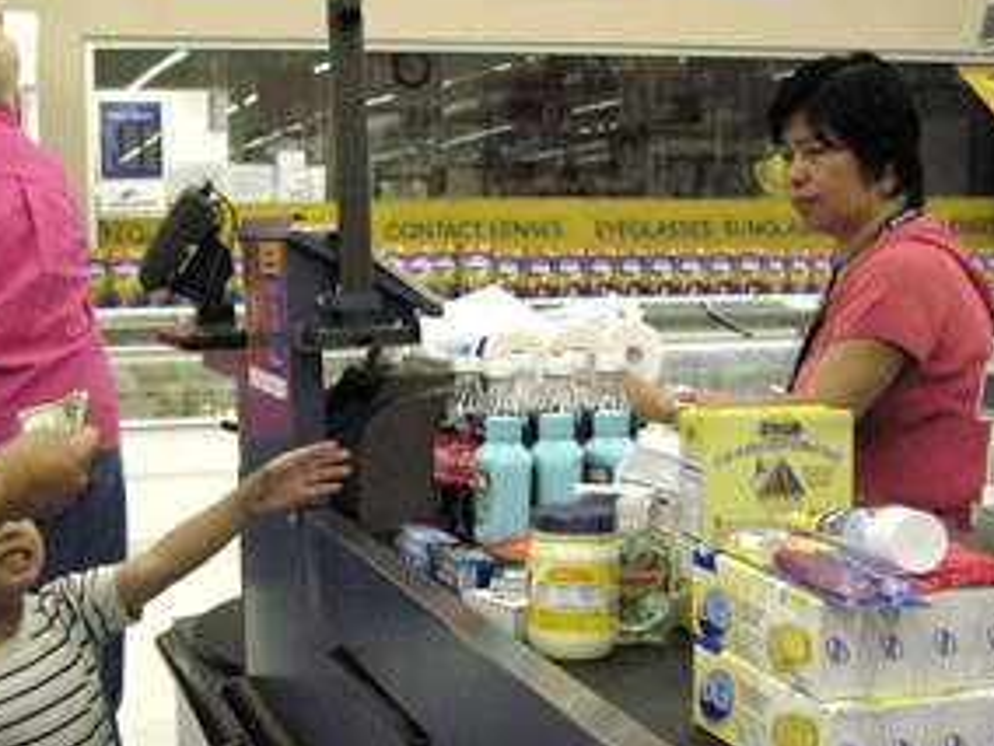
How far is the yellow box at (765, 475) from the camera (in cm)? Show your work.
Opposite edges: (679, 475), (854, 475)
True size: about 17.7 cm
Size in the image = 854 - 679 = 175 px
Focal length: about 1520 px
Distance = focal length * true size / size in the image = 1520 * 17.7 / 175 = 153.7 cm
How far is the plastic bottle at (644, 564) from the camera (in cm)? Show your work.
Opposite edges: (646, 489), (646, 644)
True size: about 16.4 cm
Size in the image = 644 - 489 = 155 px
Distance = focal length * true size / size in the image = 1520 * 16.4 / 155 = 160.8 cm
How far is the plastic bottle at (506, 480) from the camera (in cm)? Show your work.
Opposite edges: (501, 415), (501, 541)
True size: about 16.4 cm
Size in the image = 541 - 415 = 126 px
Distance = focal length * true size / size in the image = 1520 * 16.4 / 126 = 197.8 cm
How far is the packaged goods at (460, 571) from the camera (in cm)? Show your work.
Opposite edges: (434, 568), (494, 568)
True size: about 7.1 cm
Size in the image = 494 - 434 = 60 px
Distance = focal length * true size / size in the image = 1520 * 7.1 / 60 = 179.9 cm
